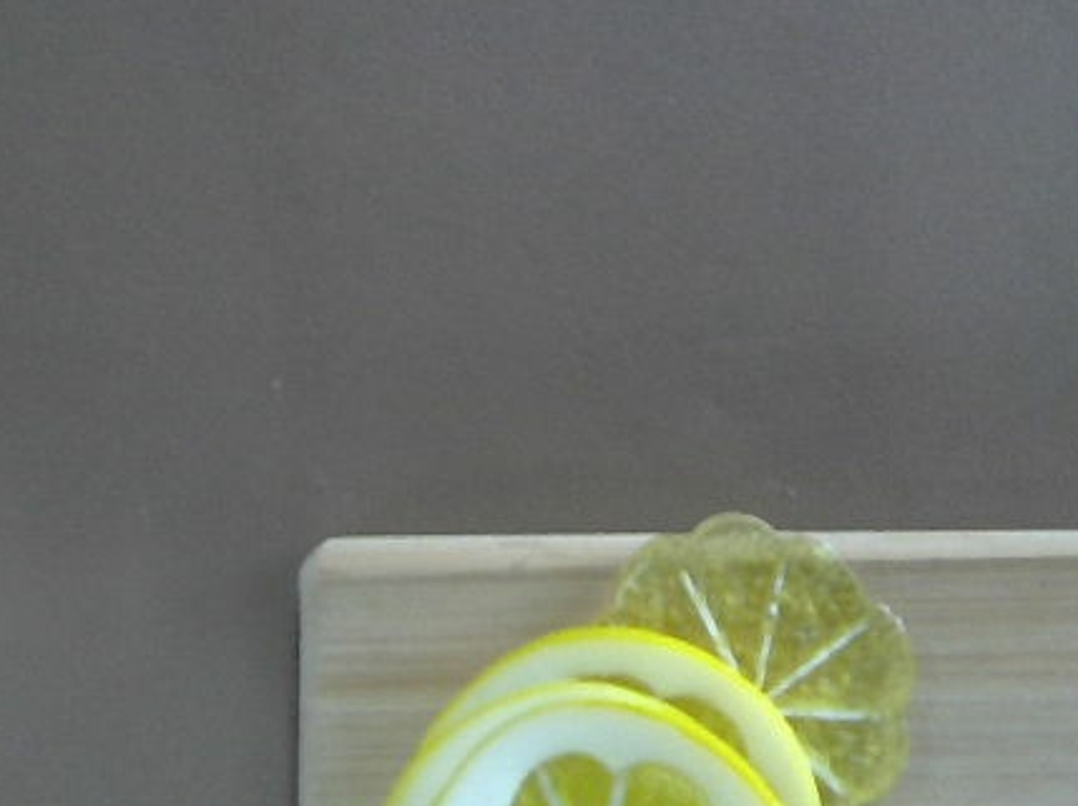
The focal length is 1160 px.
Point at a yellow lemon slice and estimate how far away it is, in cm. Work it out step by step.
Location: (750, 593)
Edge pixels: (668, 535), (903, 765)
Size in pixels = √((903 − 668)² + (765 − 535)²) = 329 px
Real size ≈ 4.7 cm
Distance = focal length × real size / size in pixels = 1160 × 4.7 / 329 = 16.6 cm
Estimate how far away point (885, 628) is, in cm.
16.8
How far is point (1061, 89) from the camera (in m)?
0.195
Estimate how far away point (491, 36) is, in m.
0.195
